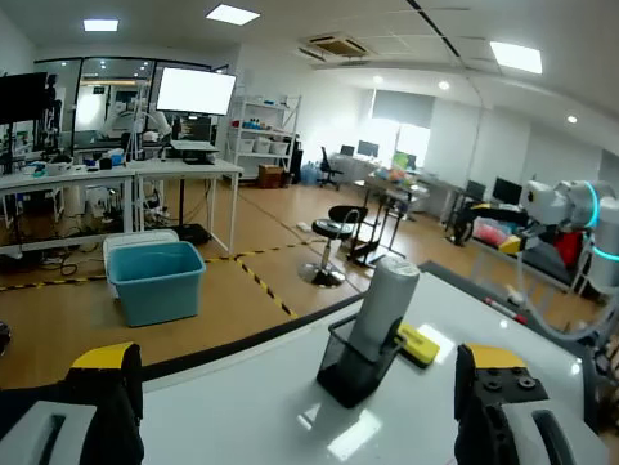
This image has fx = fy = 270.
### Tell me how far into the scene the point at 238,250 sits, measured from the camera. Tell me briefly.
Maybe 7.7 feet.

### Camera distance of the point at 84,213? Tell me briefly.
It's roughly 7.4 feet from the lens.

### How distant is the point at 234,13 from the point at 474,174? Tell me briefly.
Around 14.7 feet.

